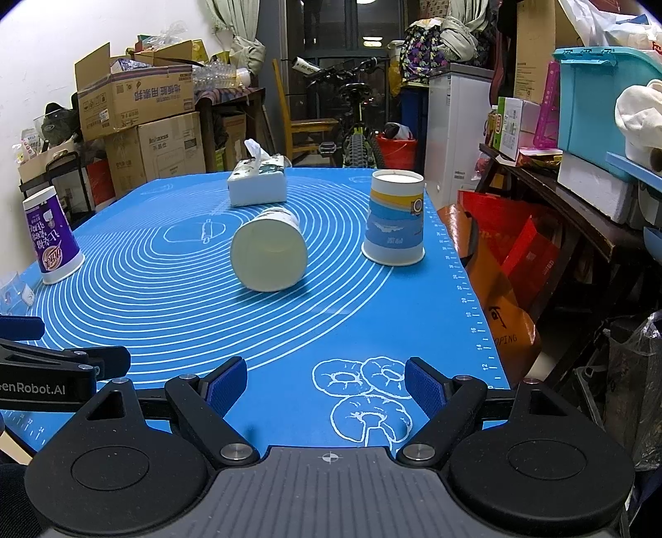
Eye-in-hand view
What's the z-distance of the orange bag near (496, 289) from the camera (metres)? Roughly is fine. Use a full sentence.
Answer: The z-distance from the camera to the orange bag near (496, 289) is 0.64 metres.
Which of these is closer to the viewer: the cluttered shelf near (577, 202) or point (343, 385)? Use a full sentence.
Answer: In the depth comparison of the cluttered shelf near (577, 202) and point (343, 385), the closer one is point (343, 385).
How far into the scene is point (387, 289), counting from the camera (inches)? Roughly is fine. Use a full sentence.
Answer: The camera is separated from point (387, 289) by 11 inches.
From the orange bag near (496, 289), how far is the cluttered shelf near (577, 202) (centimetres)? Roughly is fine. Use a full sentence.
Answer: A straight line from the orange bag near (496, 289) to the cluttered shelf near (577, 202) would be 29 centimetres long.
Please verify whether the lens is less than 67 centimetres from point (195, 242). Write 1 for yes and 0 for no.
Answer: 1
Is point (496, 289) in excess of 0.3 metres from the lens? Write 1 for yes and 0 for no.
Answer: 1
